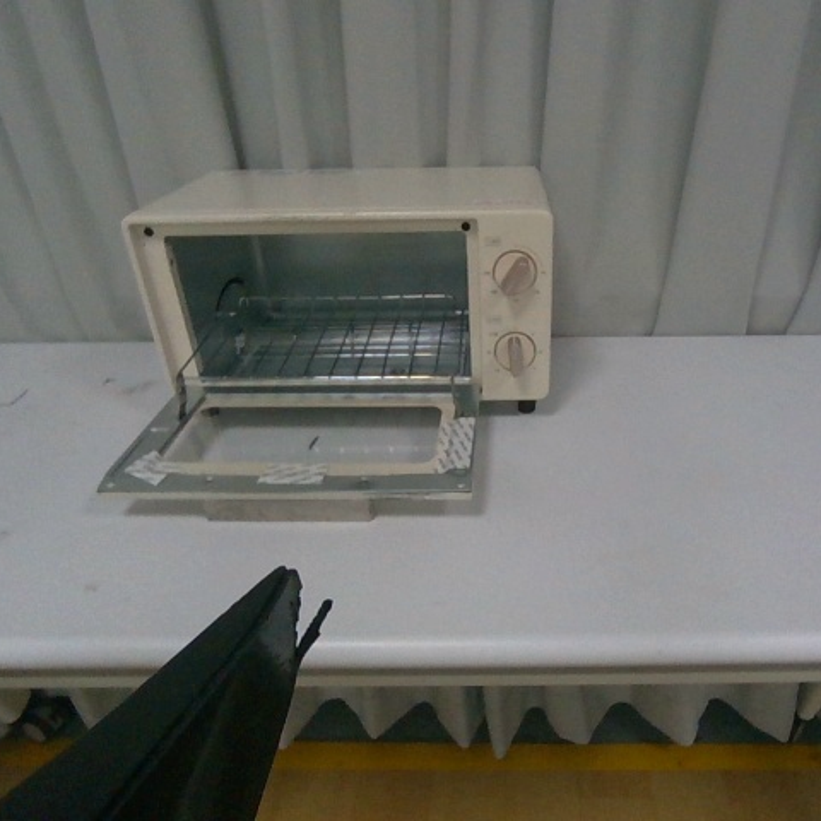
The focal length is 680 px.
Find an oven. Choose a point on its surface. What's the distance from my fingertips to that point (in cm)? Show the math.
Where the fingertips would meet: pixel (547, 571), depth ≈ 10.0 cm
Oven: pixel (342, 315), depth ≈ 77.2 cm
Ahead = object depth - fingertip depth = 77.2 - 10.0 = 67.2 cm
Right of the fingertips ≈ -17.9 cm
Down from the fingertips ≈ -14.0 cm
Straight-line distance = sqrt(ahead^2 + right^2 + down^2) = sqrt(67.2^2 + (-17.9)^2 + (-14.0)^2) = 70.9 cm
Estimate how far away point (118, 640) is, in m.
0.438
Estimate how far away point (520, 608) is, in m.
0.455
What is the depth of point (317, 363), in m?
0.676
